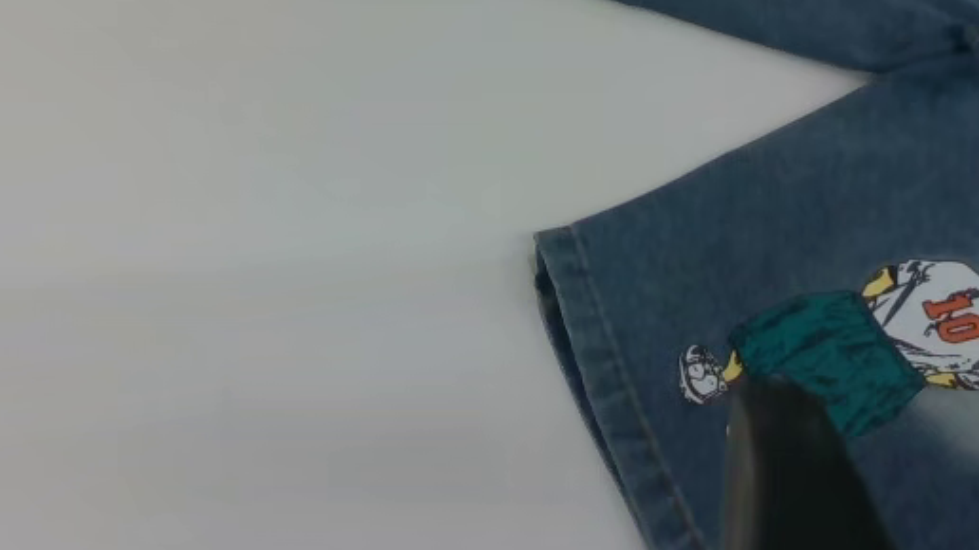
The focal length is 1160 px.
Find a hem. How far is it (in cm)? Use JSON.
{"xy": [572, 308], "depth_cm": 47.8}
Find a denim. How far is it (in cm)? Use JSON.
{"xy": [885, 255], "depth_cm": 49.9}
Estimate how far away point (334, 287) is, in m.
0.489
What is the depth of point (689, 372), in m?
0.469
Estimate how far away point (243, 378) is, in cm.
46.3
